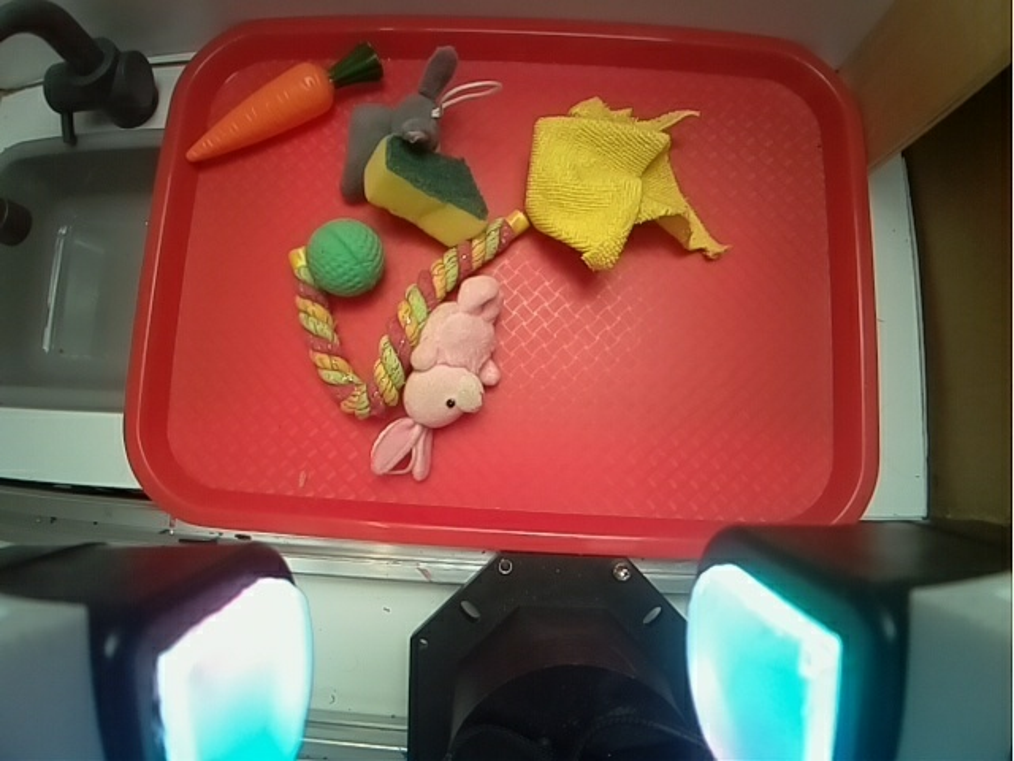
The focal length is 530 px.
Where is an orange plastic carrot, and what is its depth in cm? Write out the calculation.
Pixel: (263, 110)
Edges: (187, 150), (376, 56)
Span in the image = √((376 - 187)² + (150 - 56)²) = 211 px
Real span ≈ 12.3 cm
Depth = focal length · real span / span in the image = 530 · 12.3 / 211 = 30.9 cm
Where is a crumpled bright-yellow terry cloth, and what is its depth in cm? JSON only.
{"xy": [599, 189], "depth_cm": 26.4}
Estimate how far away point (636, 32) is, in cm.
28.7
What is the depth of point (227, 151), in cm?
29.9
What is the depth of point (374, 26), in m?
0.30
